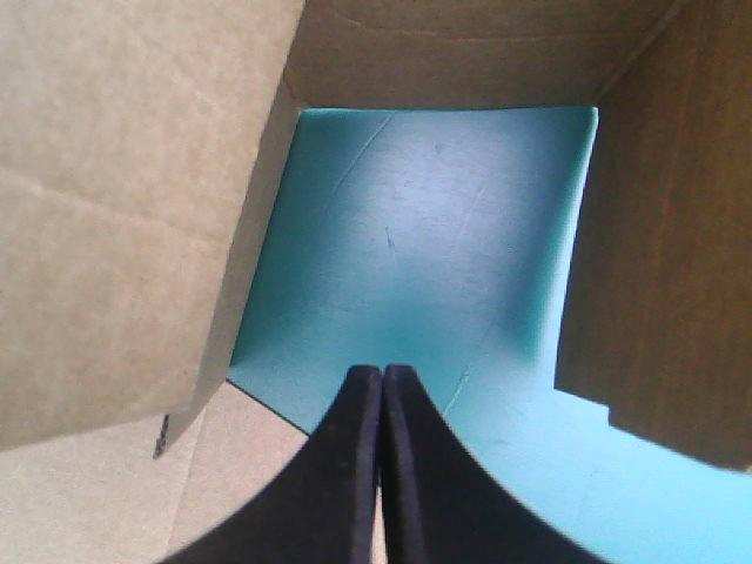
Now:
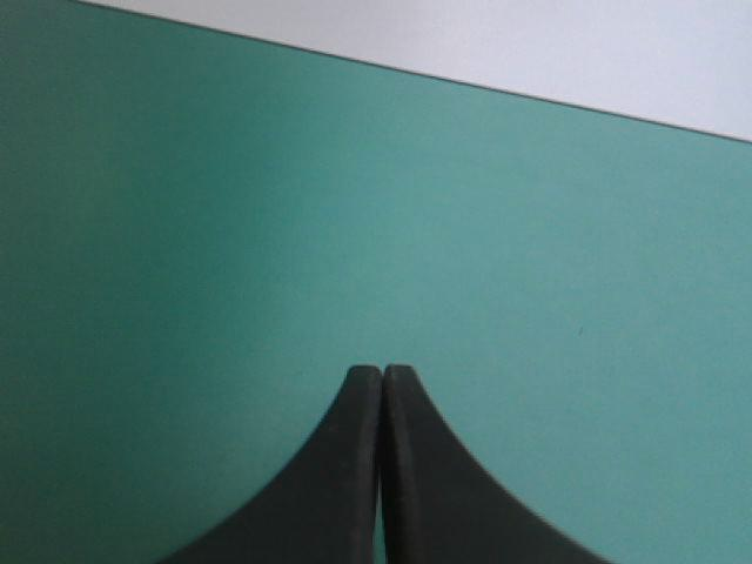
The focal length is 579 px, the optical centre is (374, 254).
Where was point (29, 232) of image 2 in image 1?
out of view
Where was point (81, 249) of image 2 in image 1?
out of view
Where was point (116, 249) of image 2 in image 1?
out of view
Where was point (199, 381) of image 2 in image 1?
out of view
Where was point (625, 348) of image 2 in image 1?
out of view
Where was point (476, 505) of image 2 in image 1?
on the gripper
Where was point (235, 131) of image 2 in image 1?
out of view
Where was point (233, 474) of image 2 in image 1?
out of view
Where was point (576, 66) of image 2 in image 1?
out of view
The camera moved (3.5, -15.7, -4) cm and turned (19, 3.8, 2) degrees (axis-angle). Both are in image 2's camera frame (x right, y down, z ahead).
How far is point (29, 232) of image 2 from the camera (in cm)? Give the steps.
In image 1: out of view, so can't triangulate
Depth by eye: about 32.4 cm
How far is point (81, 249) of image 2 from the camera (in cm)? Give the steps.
In image 1: out of view, so can't triangulate
Depth by eye: about 32.0 cm
